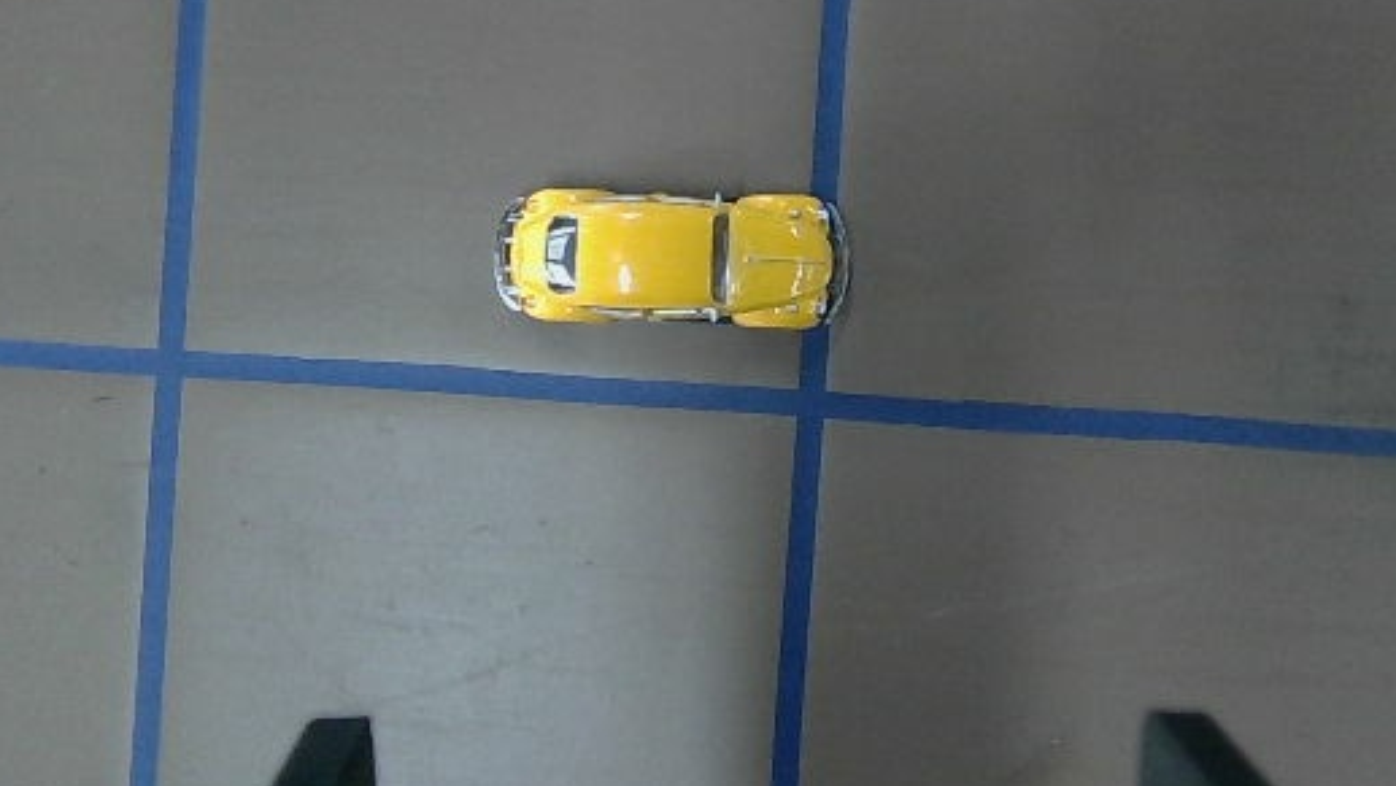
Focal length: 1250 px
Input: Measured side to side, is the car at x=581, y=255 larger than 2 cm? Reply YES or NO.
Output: YES
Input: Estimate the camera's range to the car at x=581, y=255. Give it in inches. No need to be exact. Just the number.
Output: 17
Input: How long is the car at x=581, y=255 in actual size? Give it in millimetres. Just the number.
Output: 128
